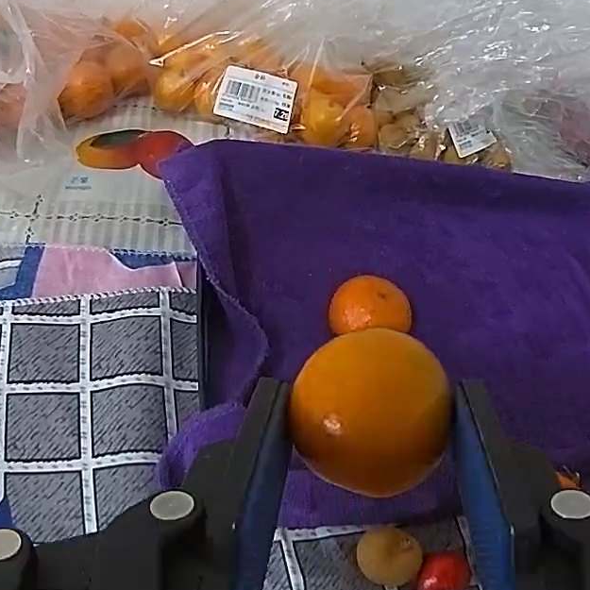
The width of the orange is 32 mm.
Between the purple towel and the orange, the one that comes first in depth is the orange.
